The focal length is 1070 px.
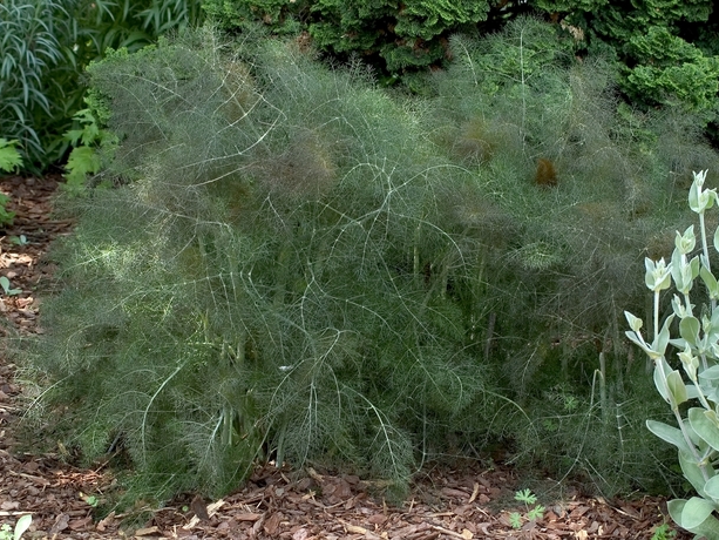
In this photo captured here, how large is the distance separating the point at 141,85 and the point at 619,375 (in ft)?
6.74

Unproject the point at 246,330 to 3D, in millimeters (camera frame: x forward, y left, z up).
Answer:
(3558, 374, -201)

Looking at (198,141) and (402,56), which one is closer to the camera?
(198,141)

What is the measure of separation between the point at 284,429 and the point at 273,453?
286 millimetres

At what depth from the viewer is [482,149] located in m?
4.01

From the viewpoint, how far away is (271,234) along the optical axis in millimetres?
3688

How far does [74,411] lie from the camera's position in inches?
161

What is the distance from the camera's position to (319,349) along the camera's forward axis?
11.6 ft

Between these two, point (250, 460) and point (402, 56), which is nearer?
point (250, 460)

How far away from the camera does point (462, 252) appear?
3.79 meters

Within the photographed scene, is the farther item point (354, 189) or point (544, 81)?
point (544, 81)

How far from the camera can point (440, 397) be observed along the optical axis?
3642 mm

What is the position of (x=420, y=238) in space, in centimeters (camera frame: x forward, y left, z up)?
(379, -22, 11)

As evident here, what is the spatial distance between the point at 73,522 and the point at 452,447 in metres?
1.37

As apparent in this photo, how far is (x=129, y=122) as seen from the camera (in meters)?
4.03

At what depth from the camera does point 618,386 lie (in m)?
3.76

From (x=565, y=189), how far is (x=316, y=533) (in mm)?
1513

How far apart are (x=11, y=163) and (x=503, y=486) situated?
3.76 m

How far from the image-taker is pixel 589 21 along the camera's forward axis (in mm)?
5047

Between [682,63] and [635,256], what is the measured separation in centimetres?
160

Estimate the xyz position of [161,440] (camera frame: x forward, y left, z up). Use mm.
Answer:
(3706, 685, -590)
